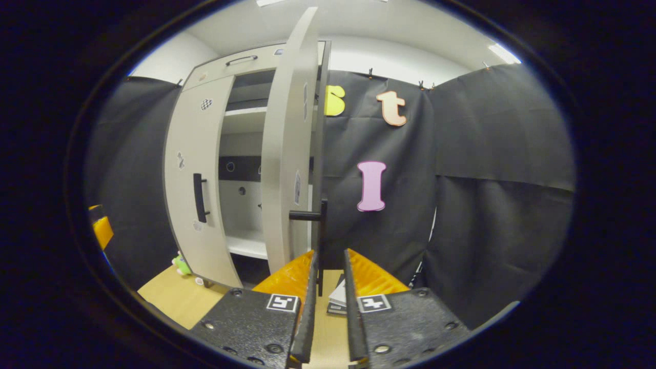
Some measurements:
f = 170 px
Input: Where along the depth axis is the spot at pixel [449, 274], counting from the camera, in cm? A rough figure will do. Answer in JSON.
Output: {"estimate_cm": 68}
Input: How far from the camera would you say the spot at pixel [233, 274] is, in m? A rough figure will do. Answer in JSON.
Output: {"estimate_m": 0.41}
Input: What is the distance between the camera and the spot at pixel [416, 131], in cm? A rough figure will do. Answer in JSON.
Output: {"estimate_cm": 86}
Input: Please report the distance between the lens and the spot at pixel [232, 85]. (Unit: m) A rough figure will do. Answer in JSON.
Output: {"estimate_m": 0.32}
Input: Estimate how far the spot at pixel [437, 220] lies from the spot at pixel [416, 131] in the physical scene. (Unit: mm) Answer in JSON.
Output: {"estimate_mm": 647}
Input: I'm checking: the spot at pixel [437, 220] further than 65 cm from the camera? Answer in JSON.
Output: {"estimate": true}
